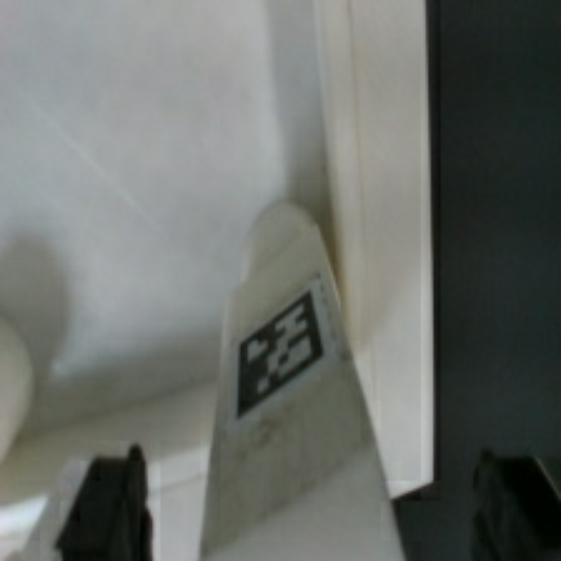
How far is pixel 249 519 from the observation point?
0.063 metres

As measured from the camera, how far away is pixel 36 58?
0.130 m

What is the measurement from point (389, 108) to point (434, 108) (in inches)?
1.56

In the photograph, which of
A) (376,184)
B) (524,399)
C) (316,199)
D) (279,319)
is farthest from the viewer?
(524,399)

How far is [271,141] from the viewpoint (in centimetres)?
14.1

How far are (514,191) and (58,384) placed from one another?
181 millimetres

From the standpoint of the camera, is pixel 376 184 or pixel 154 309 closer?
pixel 376 184

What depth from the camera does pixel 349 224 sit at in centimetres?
12.1

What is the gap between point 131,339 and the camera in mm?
152

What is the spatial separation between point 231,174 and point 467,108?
87mm

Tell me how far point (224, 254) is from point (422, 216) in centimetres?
7.0

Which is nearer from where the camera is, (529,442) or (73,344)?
(73,344)

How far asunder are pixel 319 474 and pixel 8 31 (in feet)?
0.429

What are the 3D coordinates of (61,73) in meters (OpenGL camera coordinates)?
(-0.074, 0.038, -0.131)

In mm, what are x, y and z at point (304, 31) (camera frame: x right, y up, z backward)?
(7, 47, -134)

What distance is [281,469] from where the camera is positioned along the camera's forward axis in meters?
0.066

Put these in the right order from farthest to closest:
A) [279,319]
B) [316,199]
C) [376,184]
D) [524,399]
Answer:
[524,399], [316,199], [376,184], [279,319]

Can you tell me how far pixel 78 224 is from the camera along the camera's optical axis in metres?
0.142

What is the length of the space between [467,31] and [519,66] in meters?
0.022

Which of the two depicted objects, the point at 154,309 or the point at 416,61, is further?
the point at 154,309

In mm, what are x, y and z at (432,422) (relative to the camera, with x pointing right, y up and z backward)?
(51, -29, -138)

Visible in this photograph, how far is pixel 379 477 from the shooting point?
0.061m

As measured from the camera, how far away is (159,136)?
13.8cm
